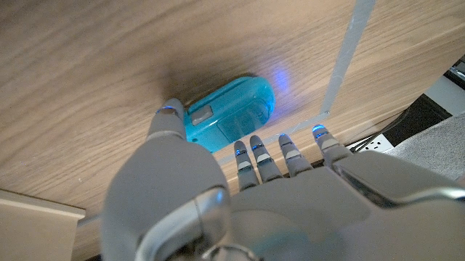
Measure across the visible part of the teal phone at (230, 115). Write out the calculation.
Real size: about 4.7 cm
Endpoints: (216, 90), (243, 136)
Apparent size = sqrt((243 - 216)^2 + (136 - 90)^2) = 53 px
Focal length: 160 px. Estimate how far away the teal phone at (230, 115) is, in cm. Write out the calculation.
Distance = focal length * real size / apparent size = 160 * 4.7 / 53 = 14.2 cm
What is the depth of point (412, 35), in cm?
17.0
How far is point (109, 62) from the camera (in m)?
0.103
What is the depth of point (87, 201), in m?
0.232
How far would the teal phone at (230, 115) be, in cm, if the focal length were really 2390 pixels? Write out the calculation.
Distance = focal length * real size / apparent size = 2390 * 4.7 / 53 = 211.9 cm
